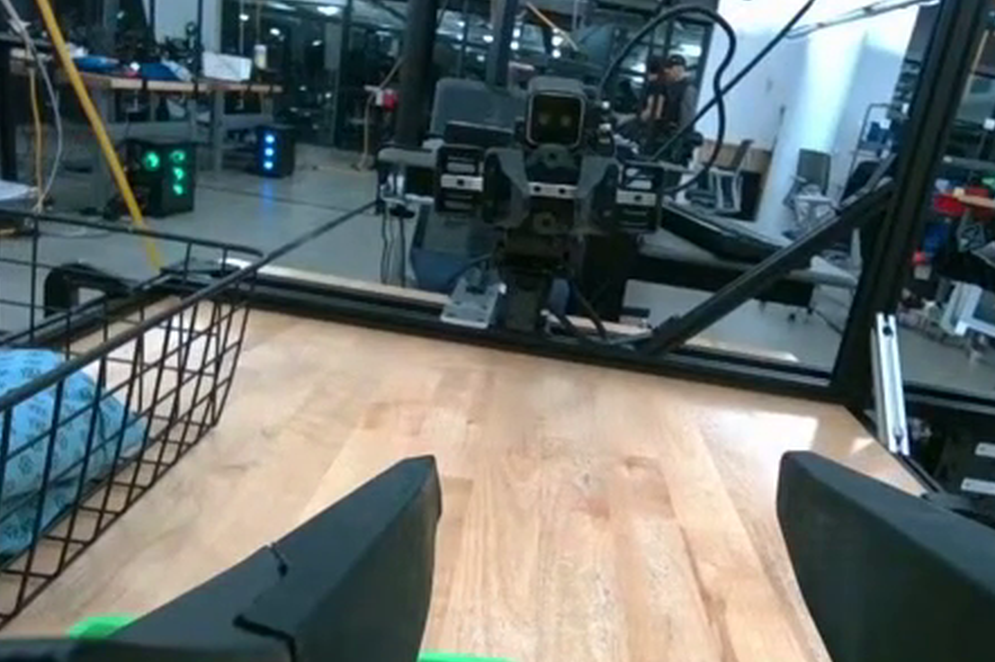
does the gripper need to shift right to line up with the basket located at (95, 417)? No.
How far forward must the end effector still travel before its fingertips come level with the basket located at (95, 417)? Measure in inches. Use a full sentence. The approach depth from the fingertips to the basket located at (95, 417) is about 9.5 inches.
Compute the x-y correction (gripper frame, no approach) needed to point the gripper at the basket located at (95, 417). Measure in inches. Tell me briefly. It's 9.5 inches to the left and 4.1 inches down.
